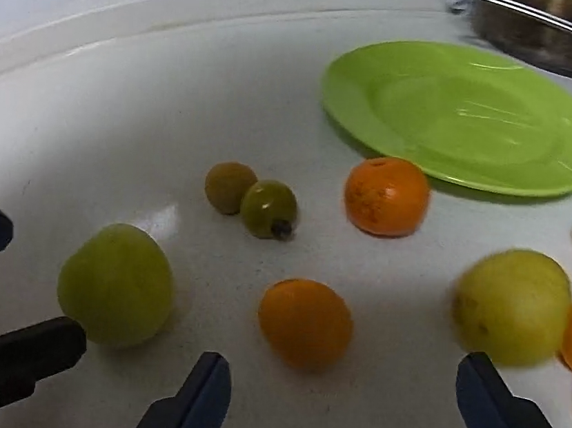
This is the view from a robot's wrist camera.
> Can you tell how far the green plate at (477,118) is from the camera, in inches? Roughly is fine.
about 12 in
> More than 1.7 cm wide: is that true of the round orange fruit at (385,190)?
yep
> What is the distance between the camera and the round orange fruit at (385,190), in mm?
about 196 mm
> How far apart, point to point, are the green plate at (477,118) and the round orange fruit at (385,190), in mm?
about 153 mm
